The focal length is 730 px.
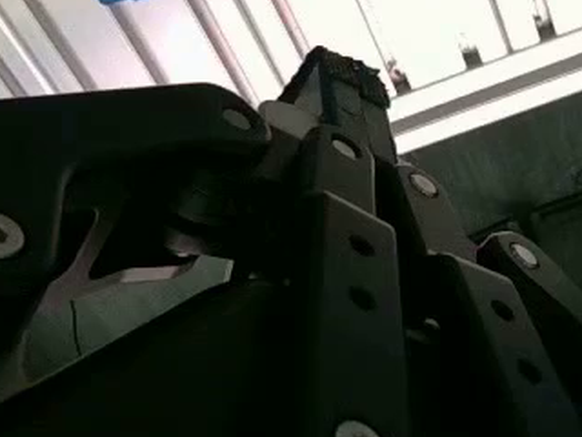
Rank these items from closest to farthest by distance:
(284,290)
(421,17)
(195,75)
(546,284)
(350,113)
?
(284,290)
(546,284)
(350,113)
(421,17)
(195,75)

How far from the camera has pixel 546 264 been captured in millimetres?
121

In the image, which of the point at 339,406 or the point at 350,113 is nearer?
the point at 339,406

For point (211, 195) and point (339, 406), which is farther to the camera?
point (211, 195)

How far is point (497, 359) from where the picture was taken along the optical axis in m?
0.085

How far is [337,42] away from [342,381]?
0.325m

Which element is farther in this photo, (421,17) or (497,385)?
(421,17)

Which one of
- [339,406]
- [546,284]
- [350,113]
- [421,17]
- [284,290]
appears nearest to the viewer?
[339,406]

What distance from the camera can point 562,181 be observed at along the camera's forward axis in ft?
4.637

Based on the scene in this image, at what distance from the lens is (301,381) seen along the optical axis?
0.070m

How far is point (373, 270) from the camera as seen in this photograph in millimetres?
91

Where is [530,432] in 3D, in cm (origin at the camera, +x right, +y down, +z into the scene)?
(2.4, 2.1, 7.6)

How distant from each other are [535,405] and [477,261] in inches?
1.66

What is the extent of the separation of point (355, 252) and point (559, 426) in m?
0.030

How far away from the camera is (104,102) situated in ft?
0.323

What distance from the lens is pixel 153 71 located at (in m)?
0.394

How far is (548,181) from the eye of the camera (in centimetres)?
141.6

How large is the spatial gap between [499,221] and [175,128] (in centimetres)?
144.8

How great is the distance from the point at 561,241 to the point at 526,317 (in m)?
1.497

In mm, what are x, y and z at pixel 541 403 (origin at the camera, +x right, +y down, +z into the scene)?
(27, 20, 81)

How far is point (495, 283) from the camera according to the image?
0.102 m

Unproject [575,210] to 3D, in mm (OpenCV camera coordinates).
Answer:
(569, -18, 1447)

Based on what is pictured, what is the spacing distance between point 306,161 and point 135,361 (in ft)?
0.165
